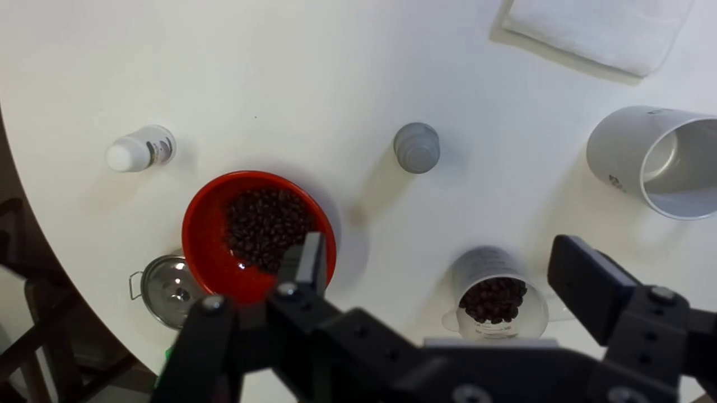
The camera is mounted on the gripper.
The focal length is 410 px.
(1) If I'm looking through this camera, how far away is the red bowl? Report lengths in centimetres. It may not be in the frame, in which case answer 'NOT_FOUND'.
Solution: 45.1cm
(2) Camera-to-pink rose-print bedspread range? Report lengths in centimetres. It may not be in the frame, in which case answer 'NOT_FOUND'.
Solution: NOT_FOUND
(3) distance the spot at pixel (659, 252) and the spot at pixel (245, 139)
Report lengths in centimetres.
Solution: 44.8cm
(4) Which one is deeper in the image, the spot at pixel (197, 374) or the spot at pixel (37, 186)?
Solution: the spot at pixel (37, 186)
